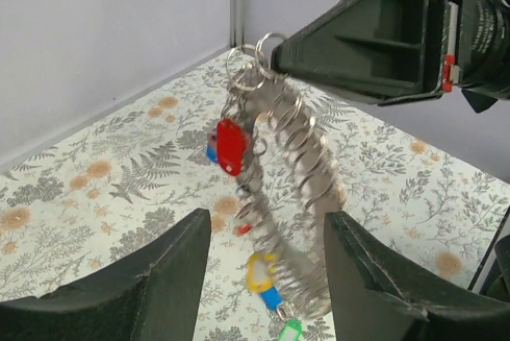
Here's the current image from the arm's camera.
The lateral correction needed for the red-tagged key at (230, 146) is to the left.
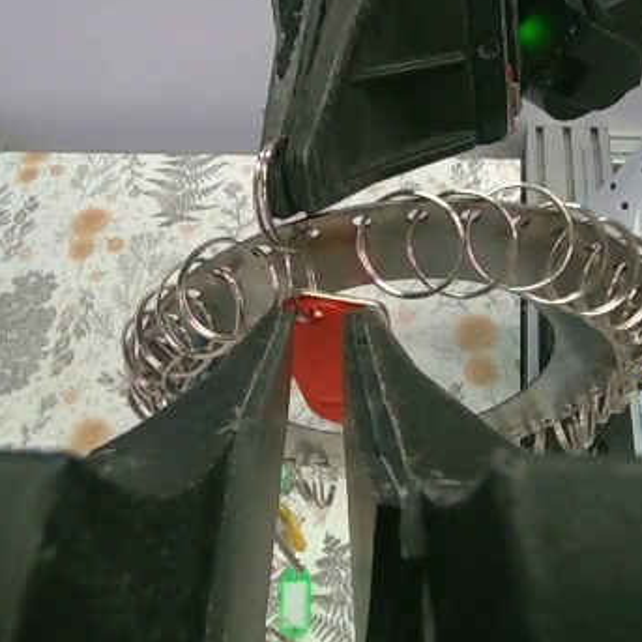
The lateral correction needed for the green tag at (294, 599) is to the left.
